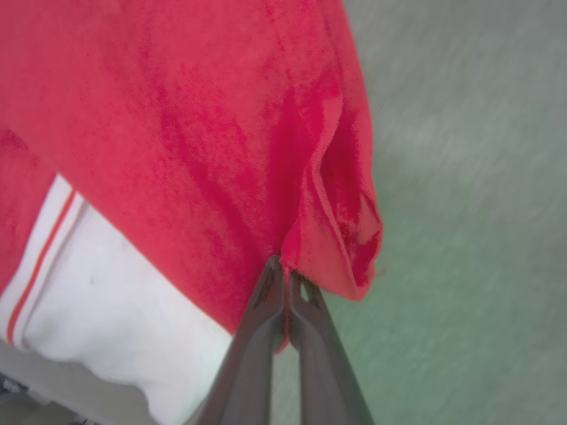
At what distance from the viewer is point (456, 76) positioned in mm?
103

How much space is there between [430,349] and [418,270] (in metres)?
0.035

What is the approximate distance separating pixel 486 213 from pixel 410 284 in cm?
3.9

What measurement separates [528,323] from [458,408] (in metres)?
0.046

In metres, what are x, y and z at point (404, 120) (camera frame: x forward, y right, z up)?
(0.108, 0.045, 0.034)

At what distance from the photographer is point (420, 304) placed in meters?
0.118

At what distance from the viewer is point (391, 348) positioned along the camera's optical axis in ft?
0.401

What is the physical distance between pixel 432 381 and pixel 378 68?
12.8 centimetres

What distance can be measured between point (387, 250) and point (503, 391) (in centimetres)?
7.7

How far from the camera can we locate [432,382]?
4.77 inches

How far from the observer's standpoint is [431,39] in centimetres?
10.2

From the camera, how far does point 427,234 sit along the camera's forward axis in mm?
114

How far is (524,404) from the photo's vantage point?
0.116 meters

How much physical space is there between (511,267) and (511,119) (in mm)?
56

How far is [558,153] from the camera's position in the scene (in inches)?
4.01

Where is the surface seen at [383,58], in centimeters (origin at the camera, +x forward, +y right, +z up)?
(10.5, 3.6, 5.6)

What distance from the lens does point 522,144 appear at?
0.103 m

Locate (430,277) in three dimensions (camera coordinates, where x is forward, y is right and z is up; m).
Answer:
(0.116, 0.059, -0.026)
